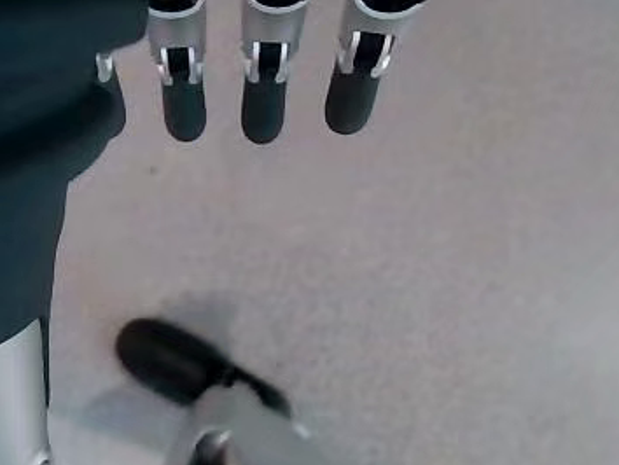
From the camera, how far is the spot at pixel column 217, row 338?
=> 56.2 centimeters
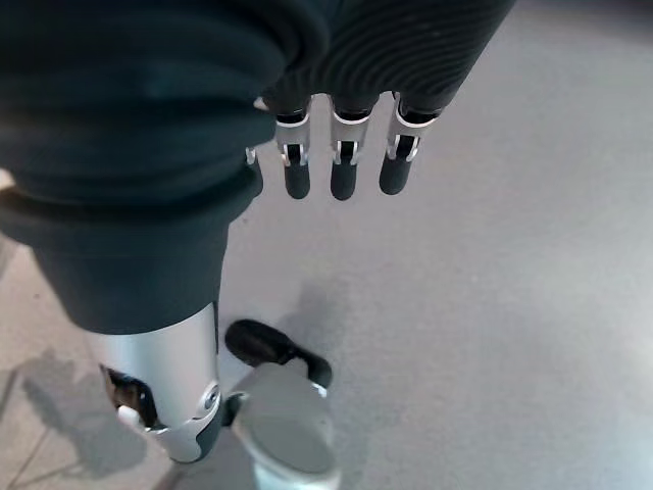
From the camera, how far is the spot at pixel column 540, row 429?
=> 51.4 centimeters
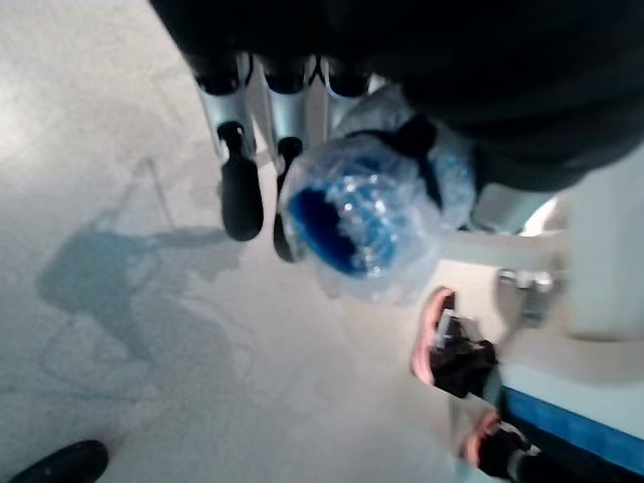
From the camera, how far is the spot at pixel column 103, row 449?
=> 43.2 centimeters
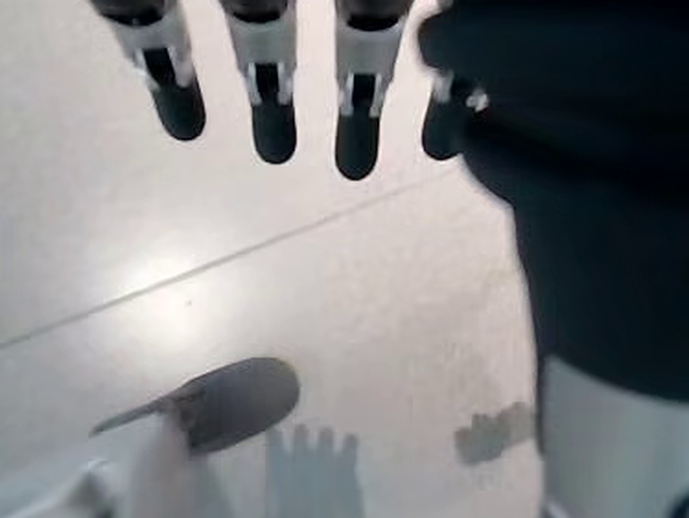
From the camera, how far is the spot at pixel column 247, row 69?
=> 18.4 centimeters
